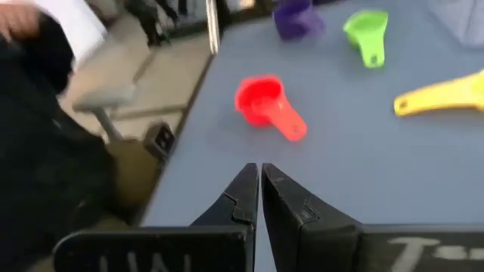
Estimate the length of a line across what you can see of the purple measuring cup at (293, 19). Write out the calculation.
Actual size ≈ 8.8 cm
Edge pixels: (276, 25), (316, 13)
Size in the image = √((316 − 276)² + (25 − 13)²) = 42 px
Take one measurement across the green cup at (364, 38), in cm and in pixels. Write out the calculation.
Actual size ≈ 6.1 cm
Edge pixels: (348, 37), (383, 40)
Size in the image = √((383 − 348)² + (40 − 37)²) = 35 px
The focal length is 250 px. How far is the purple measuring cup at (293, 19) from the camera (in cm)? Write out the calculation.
Depth = focal length × actual size / size in the image = 250 × 8.8 / 42 = 52.4 cm
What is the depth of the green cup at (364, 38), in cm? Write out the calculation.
Depth = focal length × actual size / size in the image = 250 × 6.1 / 35 = 43.6 cm
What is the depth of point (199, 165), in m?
0.389
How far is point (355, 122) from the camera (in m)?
0.339
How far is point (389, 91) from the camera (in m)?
0.352
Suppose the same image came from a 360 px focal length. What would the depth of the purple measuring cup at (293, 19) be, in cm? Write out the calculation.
Depth = focal length × actual size / size in the image = 360 × 8.8 / 42 = 75.4 cm
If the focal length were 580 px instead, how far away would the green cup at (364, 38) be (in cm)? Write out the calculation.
Depth = focal length × actual size / size in the image = 580 × 6.1 / 35 = 101.1 cm
